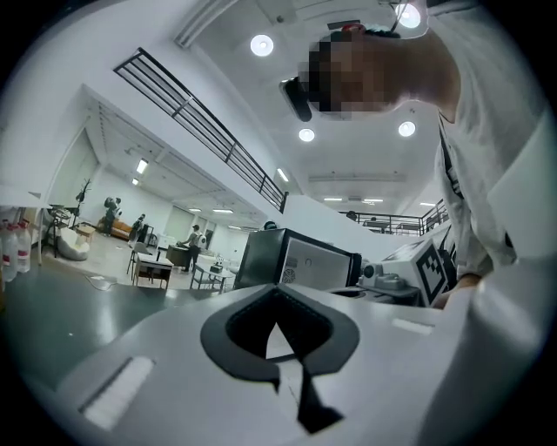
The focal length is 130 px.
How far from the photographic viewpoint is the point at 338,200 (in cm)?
828.8

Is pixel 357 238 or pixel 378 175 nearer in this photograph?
pixel 357 238

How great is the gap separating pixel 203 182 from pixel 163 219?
13.573ft

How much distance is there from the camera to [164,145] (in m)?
1.739

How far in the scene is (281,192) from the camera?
5.573 meters

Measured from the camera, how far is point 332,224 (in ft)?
14.427

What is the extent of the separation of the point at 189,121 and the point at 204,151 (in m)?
0.756

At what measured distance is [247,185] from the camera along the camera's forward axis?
358.9 cm

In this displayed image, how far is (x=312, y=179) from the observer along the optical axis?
738.9cm

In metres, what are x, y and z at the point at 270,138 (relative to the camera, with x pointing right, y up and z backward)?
(-0.183, 3.195, -4.662)

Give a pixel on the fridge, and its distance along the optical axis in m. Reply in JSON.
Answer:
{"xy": [299, 261], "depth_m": 0.695}

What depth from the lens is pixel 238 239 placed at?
731.7 cm

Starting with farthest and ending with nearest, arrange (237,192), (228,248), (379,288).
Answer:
(228,248)
(237,192)
(379,288)

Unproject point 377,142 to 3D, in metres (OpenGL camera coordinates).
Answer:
(3.964, 2.989, -3.884)

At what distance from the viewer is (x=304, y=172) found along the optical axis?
697.0cm

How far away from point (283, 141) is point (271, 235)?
5672 mm

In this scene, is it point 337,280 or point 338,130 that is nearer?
point 337,280

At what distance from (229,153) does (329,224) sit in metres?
3.863
